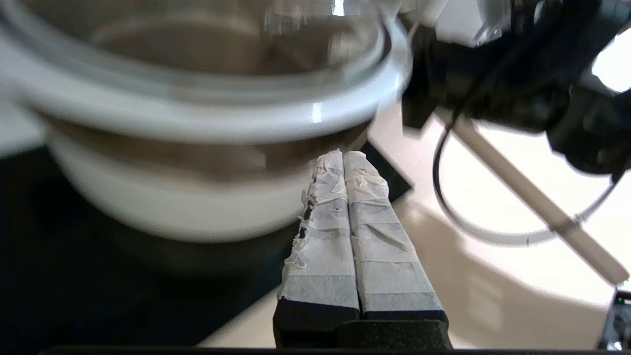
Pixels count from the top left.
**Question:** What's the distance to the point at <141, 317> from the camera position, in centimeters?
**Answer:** Depth: 27.3 centimeters.

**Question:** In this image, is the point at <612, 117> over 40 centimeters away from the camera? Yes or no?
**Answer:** No.

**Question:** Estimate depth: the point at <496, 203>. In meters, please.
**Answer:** The camera is 0.473 meters from the point at <496, 203>.

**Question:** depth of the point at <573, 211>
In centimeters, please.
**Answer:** Roughly 46.2 centimeters from the viewpoint.

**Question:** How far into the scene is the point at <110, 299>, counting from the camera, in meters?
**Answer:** Estimated at 0.275 meters.

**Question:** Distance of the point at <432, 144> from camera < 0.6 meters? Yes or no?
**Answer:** Yes.

